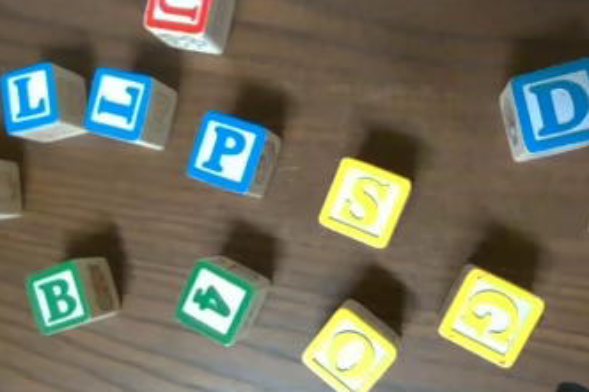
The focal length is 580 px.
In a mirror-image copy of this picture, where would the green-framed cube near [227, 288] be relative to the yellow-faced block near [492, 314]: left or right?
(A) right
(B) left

(A)

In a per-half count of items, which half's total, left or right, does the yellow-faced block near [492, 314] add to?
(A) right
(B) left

(A)

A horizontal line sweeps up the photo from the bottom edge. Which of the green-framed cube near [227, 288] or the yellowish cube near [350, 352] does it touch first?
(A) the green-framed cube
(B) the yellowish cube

(B)

